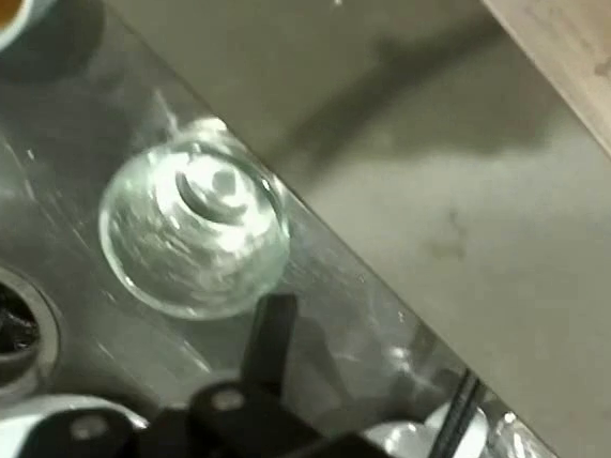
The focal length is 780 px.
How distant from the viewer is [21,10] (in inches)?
15.22

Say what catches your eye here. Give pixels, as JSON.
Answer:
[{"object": "clear glass", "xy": [194, 228]}]

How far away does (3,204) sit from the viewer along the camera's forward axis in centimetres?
50.2

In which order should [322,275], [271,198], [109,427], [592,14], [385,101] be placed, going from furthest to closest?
[592,14]
[322,275]
[271,198]
[385,101]
[109,427]

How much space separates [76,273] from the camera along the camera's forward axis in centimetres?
51.5

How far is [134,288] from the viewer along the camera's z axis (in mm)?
383

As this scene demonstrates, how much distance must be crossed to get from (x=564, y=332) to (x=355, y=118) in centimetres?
11.9

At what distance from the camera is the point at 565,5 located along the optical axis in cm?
120.8

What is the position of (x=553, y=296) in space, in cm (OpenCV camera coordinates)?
(9.6, 2.6, 29.8)

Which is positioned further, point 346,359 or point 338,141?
point 346,359

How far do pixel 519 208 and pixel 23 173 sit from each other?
32.5cm

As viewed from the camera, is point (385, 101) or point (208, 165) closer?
point (385, 101)

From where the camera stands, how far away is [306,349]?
52.7 centimetres

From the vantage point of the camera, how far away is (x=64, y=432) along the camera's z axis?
10.7 cm

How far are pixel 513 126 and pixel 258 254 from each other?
18.0cm

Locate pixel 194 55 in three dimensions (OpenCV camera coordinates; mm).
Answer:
(-38, -59, 275)

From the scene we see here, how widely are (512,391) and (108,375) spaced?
12.50 inches

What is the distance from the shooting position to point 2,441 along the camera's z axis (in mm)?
487
